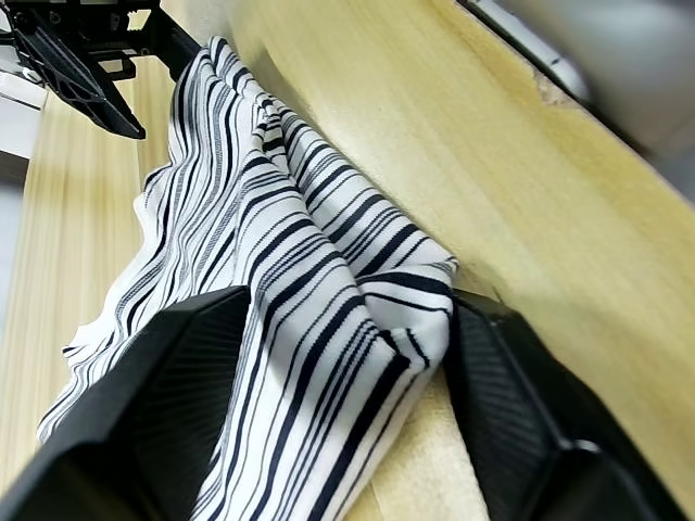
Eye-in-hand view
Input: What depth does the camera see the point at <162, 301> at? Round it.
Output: around 18 centimetres
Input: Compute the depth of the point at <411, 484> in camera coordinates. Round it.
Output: around 8 centimetres
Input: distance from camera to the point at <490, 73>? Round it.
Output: around 10 centimetres
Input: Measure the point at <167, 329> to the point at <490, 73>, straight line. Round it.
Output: around 11 centimetres
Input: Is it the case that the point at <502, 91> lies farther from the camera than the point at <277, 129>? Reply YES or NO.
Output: NO
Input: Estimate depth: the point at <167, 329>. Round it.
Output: around 7 centimetres
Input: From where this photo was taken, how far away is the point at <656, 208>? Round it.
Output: around 7 centimetres
